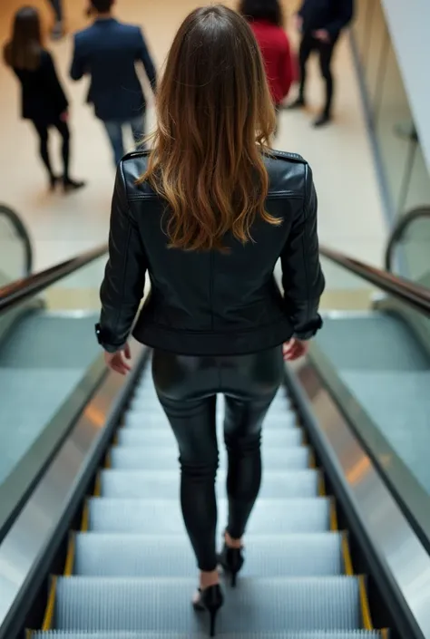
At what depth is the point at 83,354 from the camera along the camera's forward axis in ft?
11.3

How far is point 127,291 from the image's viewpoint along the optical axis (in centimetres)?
139

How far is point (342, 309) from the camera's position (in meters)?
4.76

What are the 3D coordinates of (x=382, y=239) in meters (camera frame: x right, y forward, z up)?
(1.52, 5.61, 0.73)

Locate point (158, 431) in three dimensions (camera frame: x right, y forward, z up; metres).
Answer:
(-0.29, 3.12, -0.57)

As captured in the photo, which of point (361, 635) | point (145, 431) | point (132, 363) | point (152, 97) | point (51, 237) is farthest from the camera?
point (51, 237)

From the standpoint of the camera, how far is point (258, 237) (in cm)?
127

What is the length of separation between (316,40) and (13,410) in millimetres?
5412

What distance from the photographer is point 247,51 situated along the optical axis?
110 centimetres

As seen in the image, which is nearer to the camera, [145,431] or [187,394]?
[187,394]

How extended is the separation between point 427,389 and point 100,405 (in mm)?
1472

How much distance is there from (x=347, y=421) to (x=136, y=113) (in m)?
3.35

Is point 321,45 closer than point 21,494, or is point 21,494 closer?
point 21,494

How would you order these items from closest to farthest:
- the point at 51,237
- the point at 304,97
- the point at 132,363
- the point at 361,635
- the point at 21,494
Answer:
the point at 361,635 → the point at 21,494 → the point at 132,363 → the point at 51,237 → the point at 304,97

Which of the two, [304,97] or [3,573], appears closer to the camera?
[3,573]

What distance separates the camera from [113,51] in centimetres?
450

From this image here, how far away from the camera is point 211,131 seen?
3.75 ft

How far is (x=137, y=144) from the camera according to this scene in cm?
127

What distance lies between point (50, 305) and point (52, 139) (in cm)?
359

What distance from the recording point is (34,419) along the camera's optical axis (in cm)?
239

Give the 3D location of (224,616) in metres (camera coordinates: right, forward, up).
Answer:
(0.03, 1.83, -0.88)

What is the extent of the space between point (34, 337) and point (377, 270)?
5.30 feet

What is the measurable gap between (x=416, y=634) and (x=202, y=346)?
886mm
